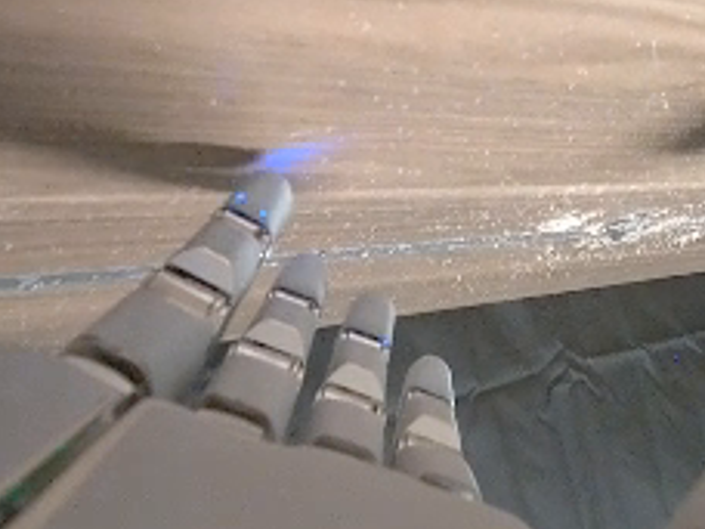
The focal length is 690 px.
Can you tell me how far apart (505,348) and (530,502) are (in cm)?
14.3

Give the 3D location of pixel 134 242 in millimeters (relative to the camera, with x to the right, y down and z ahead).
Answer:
(-74, -6, 248)

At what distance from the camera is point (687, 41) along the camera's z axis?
0.17 m

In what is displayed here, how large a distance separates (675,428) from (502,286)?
335 millimetres

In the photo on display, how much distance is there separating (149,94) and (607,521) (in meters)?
0.69

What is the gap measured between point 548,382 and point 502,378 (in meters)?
0.06

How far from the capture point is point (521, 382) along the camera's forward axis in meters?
0.69

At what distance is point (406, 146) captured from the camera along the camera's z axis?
0.674ft

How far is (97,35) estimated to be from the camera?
0.407 ft

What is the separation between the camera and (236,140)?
0.585 feet

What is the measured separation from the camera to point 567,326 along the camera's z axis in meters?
0.73

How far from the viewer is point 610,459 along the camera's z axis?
71.2 centimetres

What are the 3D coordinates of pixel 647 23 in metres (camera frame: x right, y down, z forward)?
(0.069, -0.052, 0.155)

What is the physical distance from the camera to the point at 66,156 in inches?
6.70

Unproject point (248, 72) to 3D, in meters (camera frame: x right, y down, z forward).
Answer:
(-0.020, -0.036, 0.146)

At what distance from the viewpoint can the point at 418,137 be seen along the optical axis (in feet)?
0.66
